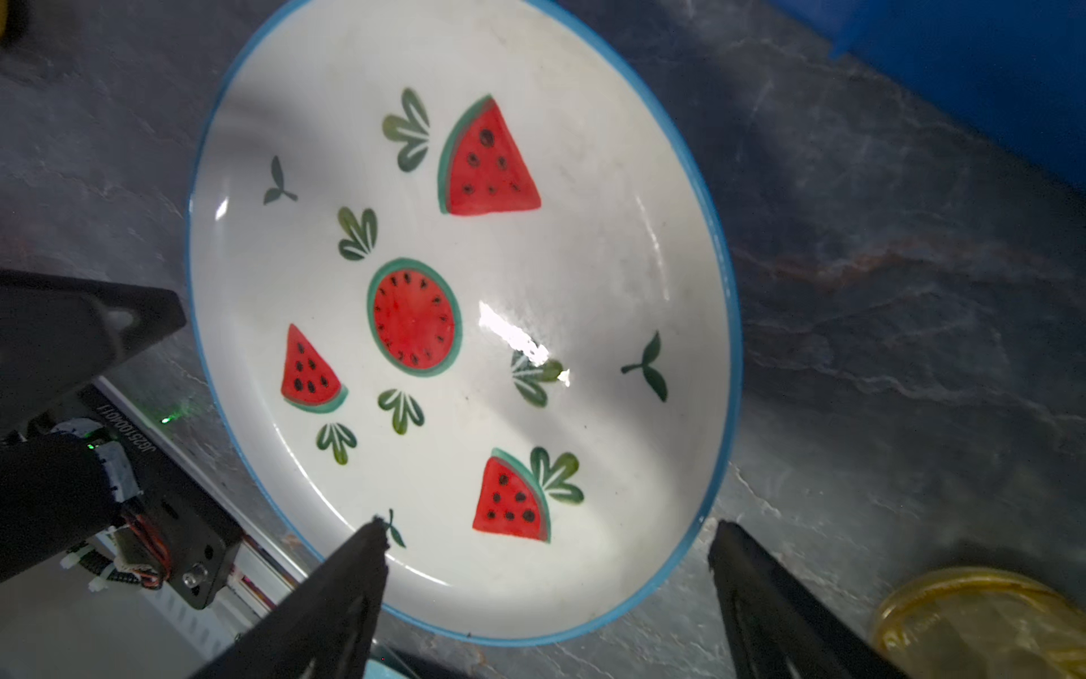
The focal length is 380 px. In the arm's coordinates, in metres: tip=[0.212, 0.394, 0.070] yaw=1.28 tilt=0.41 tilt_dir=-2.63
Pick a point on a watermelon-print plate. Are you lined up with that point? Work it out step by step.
Watermelon-print plate: pixel (465, 309)
Going straight down, the gripper lands at: (577, 466)
Gap right in the picture ≈ -0.040 m
Gap up in the picture ≈ 0.049 m
Picture right, in the arm's axes = (cos(yaw), sin(yaw)) = (cos(1.28), sin(1.28)) = (0.287, 0.958)
Picture up, in the arm's axes = (-sin(yaw), cos(yaw)) = (-0.958, 0.287)
Move = gap right · picture right + gap up · picture up = -0.040 · (0.287, 0.958) + 0.049 · (-0.958, 0.287) = (-0.058, -0.024) m
Target = tip + move = (0.212, 0.394) + (-0.058, -0.024) = (0.154, 0.370) m
Distance to move = √((-0.058)² + (-0.024)²) = 0.063 m
Lined up (within 0.02 m)? 0.063 ≥ 0.02, so no
